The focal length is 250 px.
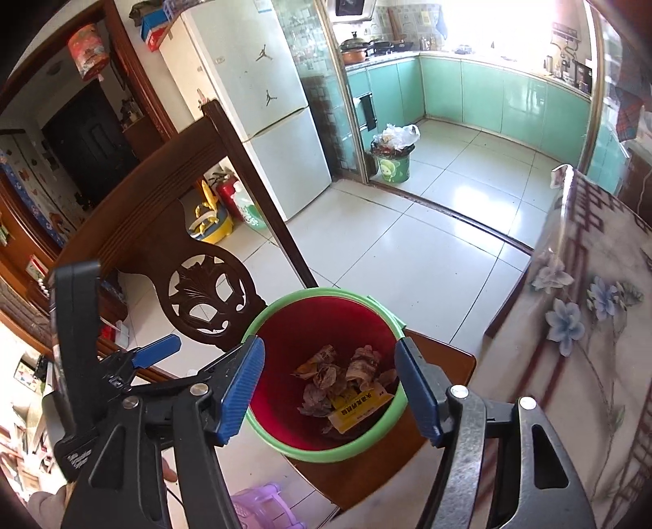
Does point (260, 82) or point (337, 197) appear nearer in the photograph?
point (260, 82)

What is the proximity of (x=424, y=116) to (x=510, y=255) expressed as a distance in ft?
6.222

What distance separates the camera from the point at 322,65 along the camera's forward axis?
1.066 metres

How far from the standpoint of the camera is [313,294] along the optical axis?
37.4 centimetres

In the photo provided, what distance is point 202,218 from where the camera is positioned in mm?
1552

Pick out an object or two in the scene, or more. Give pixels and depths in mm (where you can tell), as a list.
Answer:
- yellow box [358,407]: 399 mm
- dark wooden chair seat [444,358]: 477 mm
- flowered cloth [591,326]
- purple stool [265,505]

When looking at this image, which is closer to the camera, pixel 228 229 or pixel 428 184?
pixel 428 184

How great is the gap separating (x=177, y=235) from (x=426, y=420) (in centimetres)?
37.9

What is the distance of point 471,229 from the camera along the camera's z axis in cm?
115.7

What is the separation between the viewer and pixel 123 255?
271 mm

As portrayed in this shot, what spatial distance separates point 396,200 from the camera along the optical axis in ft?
4.692

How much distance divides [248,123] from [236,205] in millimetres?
600

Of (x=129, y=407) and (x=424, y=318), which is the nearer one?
(x=129, y=407)

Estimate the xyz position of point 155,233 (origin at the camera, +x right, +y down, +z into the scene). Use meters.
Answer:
(-0.249, -0.061, 0.301)

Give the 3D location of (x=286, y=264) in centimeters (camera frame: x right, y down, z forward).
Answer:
(-21.7, -6.1, 136.1)

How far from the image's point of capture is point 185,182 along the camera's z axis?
12.20 inches

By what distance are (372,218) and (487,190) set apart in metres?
0.794

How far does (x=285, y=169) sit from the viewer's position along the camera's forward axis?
135.5 cm
